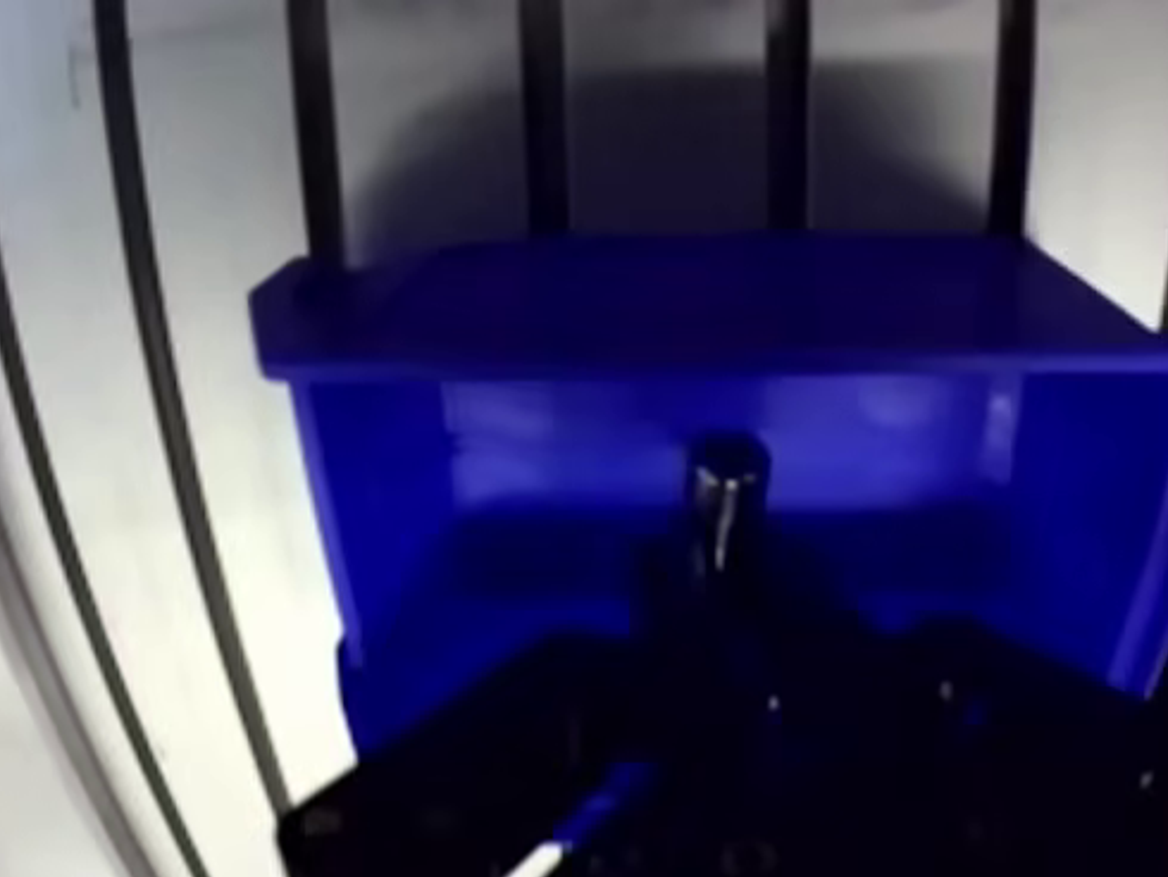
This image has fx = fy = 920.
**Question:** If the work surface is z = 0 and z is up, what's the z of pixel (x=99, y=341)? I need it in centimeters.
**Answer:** 0.0cm

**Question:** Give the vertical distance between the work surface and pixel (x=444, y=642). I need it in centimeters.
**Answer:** 2.5cm

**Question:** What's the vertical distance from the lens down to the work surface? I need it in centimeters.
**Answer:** 19.0cm

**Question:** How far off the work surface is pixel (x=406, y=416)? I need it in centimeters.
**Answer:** 1.7cm

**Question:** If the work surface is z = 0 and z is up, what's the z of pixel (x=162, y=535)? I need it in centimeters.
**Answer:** 0.0cm

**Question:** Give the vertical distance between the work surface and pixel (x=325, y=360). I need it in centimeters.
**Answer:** 7.2cm

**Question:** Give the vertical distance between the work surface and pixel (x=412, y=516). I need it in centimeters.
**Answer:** 1.8cm

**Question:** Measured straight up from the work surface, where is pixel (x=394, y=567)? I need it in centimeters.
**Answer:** 2.5cm

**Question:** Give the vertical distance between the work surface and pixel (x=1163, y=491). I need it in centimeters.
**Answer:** 6.9cm

